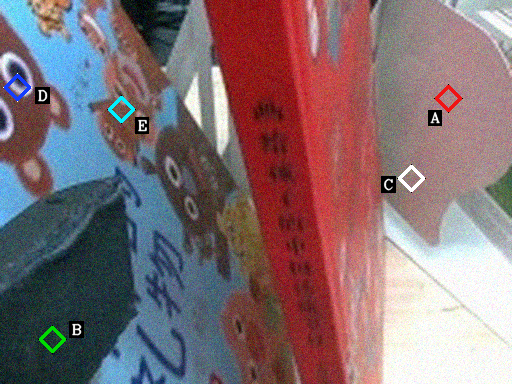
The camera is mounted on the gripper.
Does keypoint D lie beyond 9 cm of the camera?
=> Yes
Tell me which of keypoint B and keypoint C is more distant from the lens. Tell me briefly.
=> Probably keypoint C.
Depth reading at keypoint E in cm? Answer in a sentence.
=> Its depth is about 20.1 cm.
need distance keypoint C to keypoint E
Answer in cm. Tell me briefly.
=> Just about 17.2 cm.
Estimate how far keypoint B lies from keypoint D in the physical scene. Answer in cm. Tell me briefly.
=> Approximately 9.4 cm.
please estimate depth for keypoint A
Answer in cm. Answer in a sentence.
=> I'd estimate 25.7 cm.
